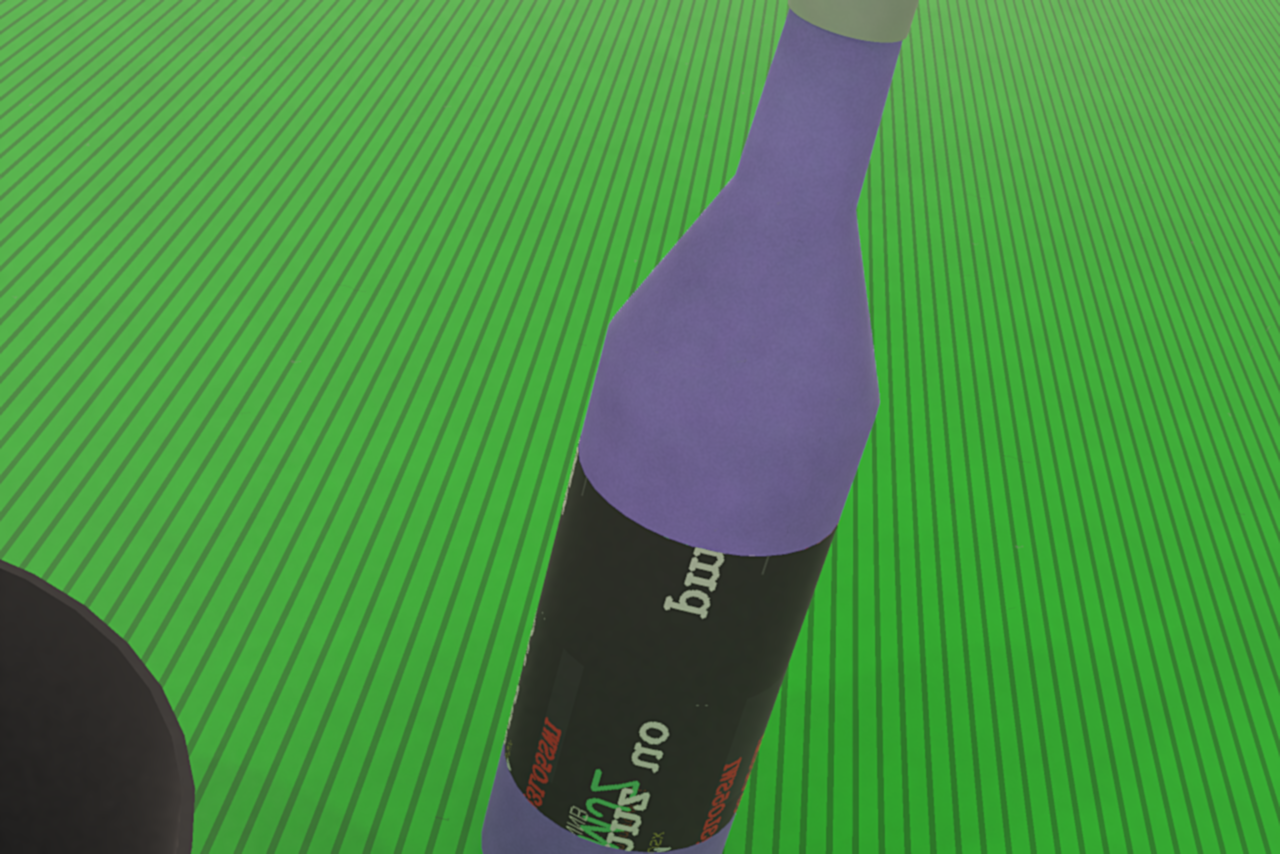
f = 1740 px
* **far object the surface at column 93, row 595 vs the surface at column 1258, row 717:** surface at column 1258, row 717
* **estimated 3D distance, the surface at column 168, row 850 to the surface at column 1258, row 717 (millimeters):** 477
* **the surface at column 93, row 595 to the surface at column 39, row 822 dist (millimeters):** 153
* **the surface at column 39, row 822 depth (millimeters):** 471
* **measured depth of the surface at column 213, row 824 (millimeters):** 537
